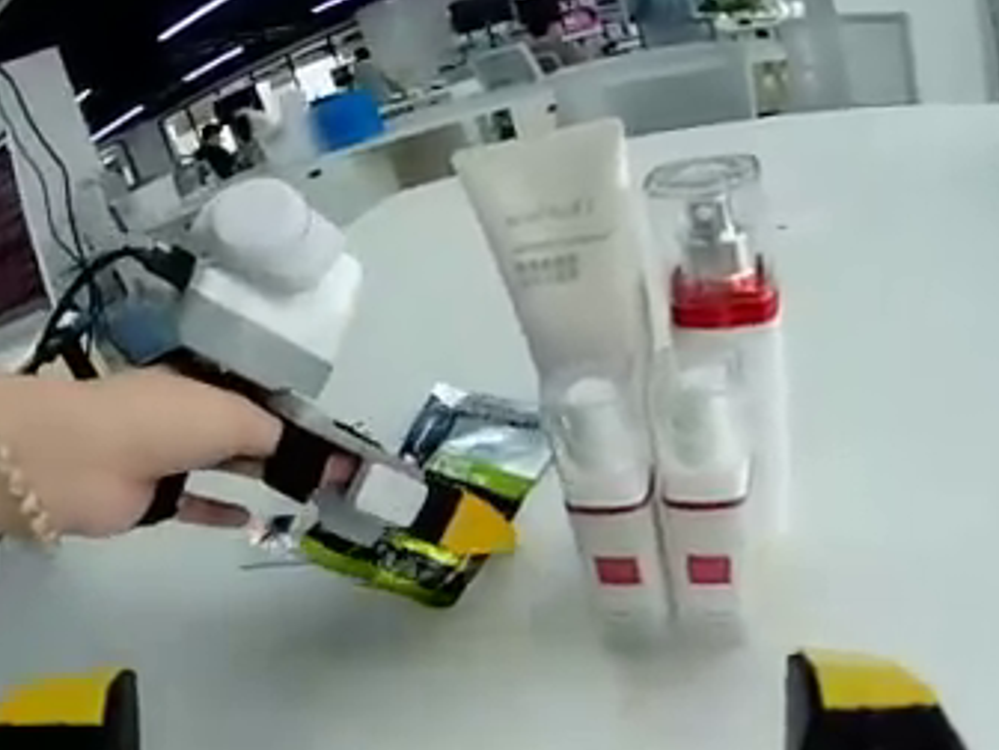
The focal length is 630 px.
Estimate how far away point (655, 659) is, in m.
0.219
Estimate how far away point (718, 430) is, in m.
0.164
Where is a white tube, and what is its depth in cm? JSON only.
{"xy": [548, 197], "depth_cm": 19.9}
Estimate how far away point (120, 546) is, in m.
0.420
